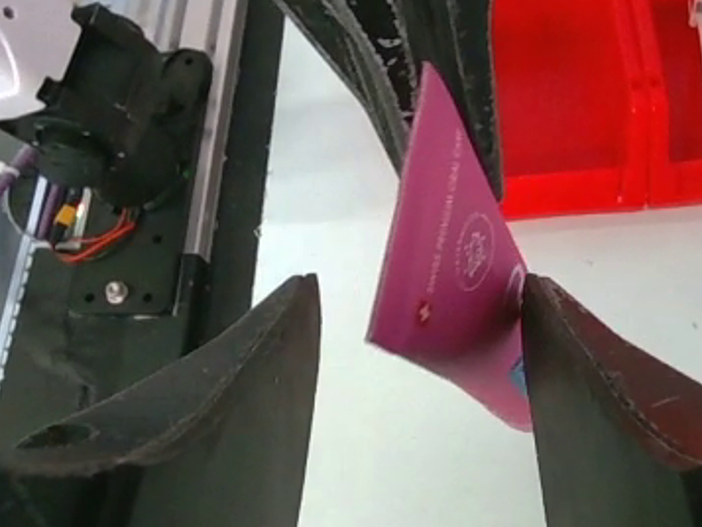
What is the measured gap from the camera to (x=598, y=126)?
19.33 inches

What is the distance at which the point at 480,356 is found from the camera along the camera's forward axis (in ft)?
0.53

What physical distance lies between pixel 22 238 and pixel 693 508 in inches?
22.13

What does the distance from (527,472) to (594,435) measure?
376 millimetres

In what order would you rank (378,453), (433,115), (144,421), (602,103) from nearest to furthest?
(144,421)
(433,115)
(378,453)
(602,103)

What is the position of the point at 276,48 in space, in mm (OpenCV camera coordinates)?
(-56, -163, 580)

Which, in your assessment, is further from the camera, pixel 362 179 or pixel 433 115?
pixel 362 179

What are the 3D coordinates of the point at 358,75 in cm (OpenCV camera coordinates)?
(0.2, -4.0, 16.2)

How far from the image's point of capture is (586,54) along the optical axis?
51.2cm

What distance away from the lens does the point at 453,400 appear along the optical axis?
0.46 m

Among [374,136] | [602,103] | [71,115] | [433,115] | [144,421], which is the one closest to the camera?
[144,421]

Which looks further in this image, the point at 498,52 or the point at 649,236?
the point at 498,52

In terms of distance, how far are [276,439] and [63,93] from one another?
1.154 ft

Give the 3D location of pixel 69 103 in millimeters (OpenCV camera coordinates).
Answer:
(-147, -85, 412)

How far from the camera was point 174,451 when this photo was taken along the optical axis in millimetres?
72

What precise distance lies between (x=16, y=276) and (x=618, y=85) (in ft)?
1.40

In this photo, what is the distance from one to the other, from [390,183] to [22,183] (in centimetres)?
26.6

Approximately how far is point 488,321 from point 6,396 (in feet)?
1.43

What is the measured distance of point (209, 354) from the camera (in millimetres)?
106

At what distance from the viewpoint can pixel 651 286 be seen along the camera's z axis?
458mm

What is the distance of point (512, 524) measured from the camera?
432mm

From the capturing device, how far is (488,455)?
0.45 m

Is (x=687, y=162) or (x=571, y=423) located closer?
(x=571, y=423)
